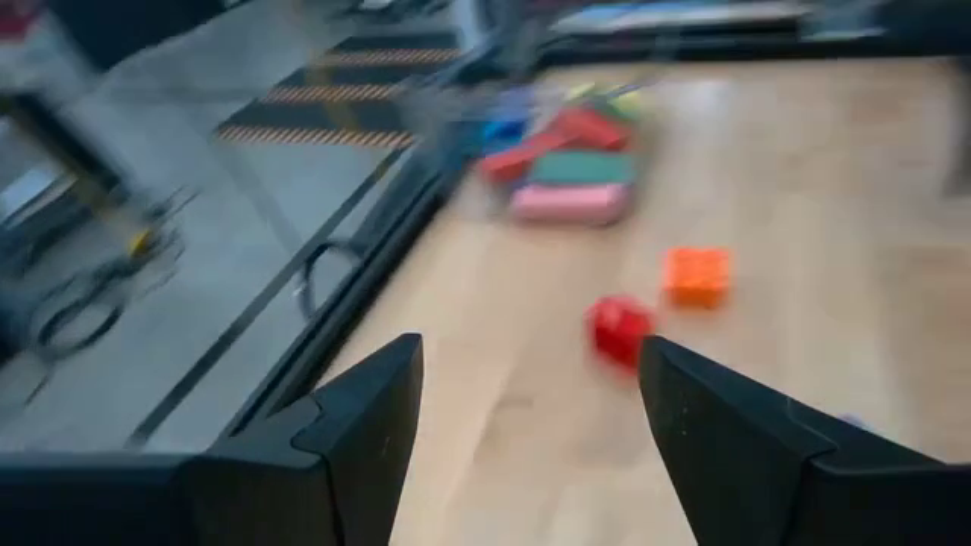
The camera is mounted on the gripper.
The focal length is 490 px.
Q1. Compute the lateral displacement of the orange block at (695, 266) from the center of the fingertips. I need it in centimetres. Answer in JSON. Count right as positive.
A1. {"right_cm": 11.1}

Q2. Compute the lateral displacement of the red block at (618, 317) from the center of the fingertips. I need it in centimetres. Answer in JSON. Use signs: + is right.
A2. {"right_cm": 5.7}

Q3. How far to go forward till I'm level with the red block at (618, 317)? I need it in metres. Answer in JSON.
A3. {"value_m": 0.139}

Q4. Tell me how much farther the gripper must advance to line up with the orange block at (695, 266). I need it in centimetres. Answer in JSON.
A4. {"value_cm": 17.8}

